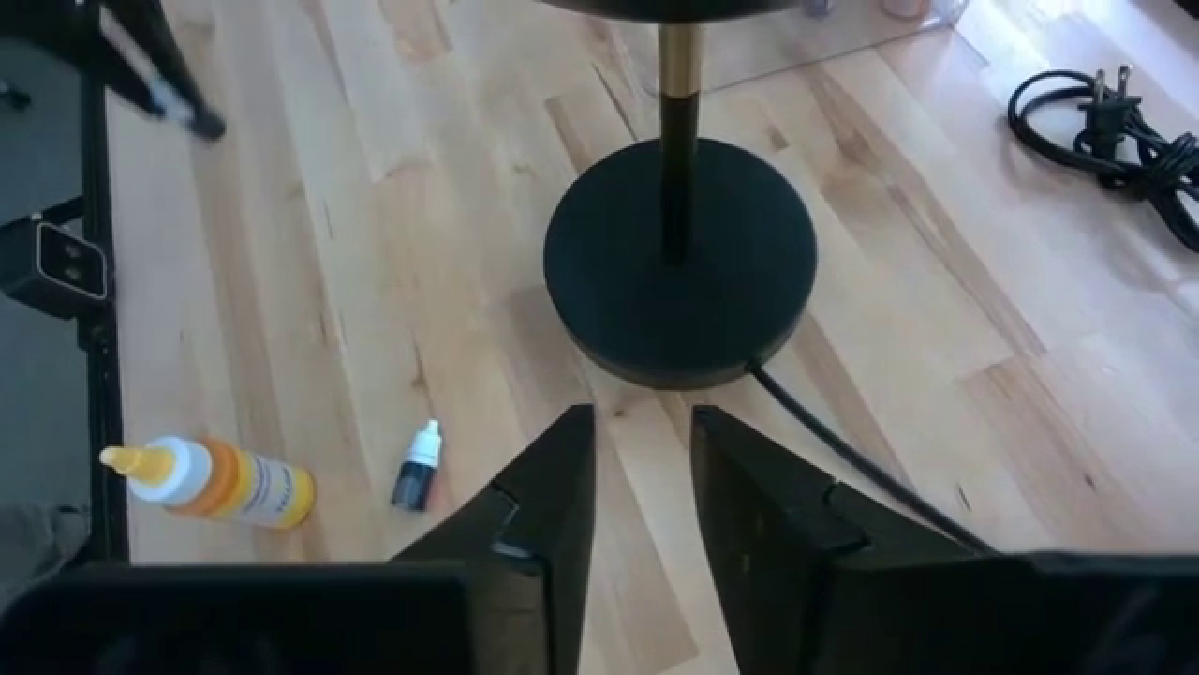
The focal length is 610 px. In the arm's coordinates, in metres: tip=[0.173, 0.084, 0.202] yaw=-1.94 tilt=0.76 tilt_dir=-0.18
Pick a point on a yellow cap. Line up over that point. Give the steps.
Yellow cap: at (147, 464)
Where the gripper would land: (696, 528)
Error right in the picture ≈ -0.214 m
Error up in the picture ≈ 0.019 m
Picture right, in the arm's axes = (cos(yaw), sin(yaw)) = (cos(-1.94), sin(-1.94)) = (-0.361, -0.933)
Picture up, in the arm's axes = (-sin(yaw), cos(yaw)) = (0.933, -0.361)
Move = error right × picture right + error up × picture up = -0.214 × (-0.361, -0.933) + 0.019 × (0.933, -0.361) = (0.095, 0.193) m
Goal = tip + move = (0.173, 0.084) + (0.095, 0.193) = (0.268, 0.277) m
Distance to move = √(0.095² + 0.193²) = 0.215 m
Lined up before moving (within 0.02 m)? 0.215 ≥ 0.02, so no
